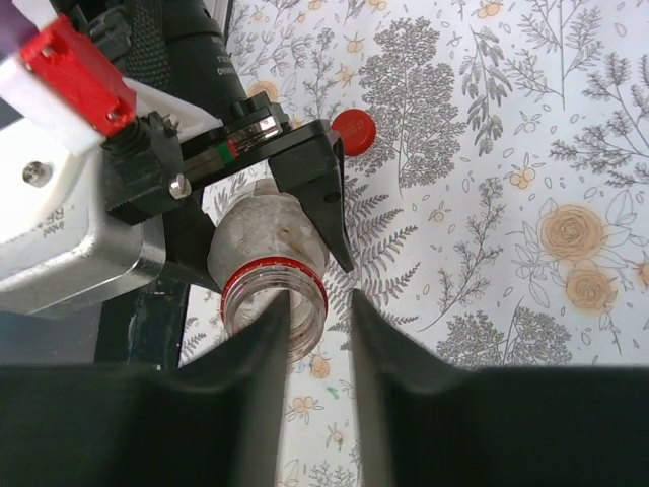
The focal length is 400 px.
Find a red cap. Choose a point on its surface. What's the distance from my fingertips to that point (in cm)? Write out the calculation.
Where the fingertips would meet: at (321, 299), depth ≈ 14.9 cm
Red cap: at (354, 133), depth ≈ 34.4 cm
Ahead = object depth - fingertip depth = 34.4 - 14.9 = 19.5 cm
Right of the fingertips ≈ 2.7 cm
Down from the fingertips ≈ -11.8 cm
Distance = √(ahead² + right² + down²) = √(19.5² + 2.7² + (-11.8)²) = 23.0 cm
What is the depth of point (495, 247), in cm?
29.9
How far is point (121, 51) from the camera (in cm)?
13.9
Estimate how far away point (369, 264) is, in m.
0.337
